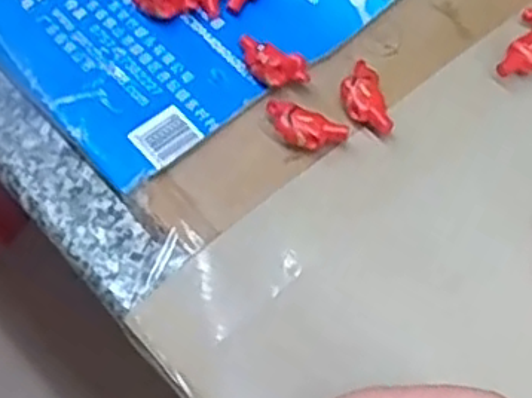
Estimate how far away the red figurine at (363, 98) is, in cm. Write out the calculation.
Edge pixels: (358, 60), (382, 137)
Real size ≈ 3.7 cm
Size in the image = √((382 − 358)² + (137 − 60)²) = 81 px
Focal length ≈ 840 px
Distance from the camera = focal length × real size / size in the image = 840 × 3.7 / 81 = 38.4 cm
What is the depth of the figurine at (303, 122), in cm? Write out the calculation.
Edge pixels: (266, 105), (348, 138)
Real size ≈ 3.9 cm
Size in the image = √((348 − 266)² + (138 − 105)²) = 88 px
Distance from the camera = focal length × real size / size in the image = 840 × 3.9 / 88 = 37.2 cm
